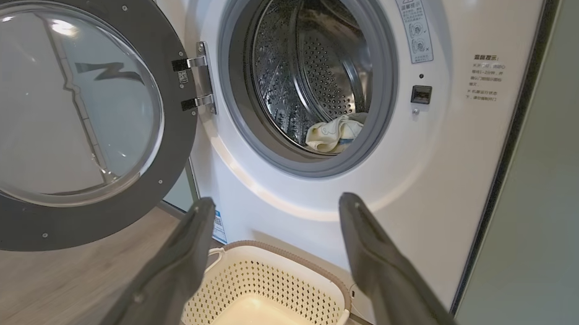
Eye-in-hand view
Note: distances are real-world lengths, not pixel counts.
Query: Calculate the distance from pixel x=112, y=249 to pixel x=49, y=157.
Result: 568 mm
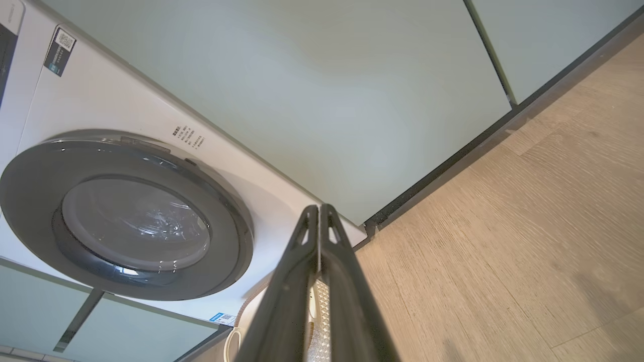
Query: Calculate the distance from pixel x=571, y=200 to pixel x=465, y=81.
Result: 279 mm
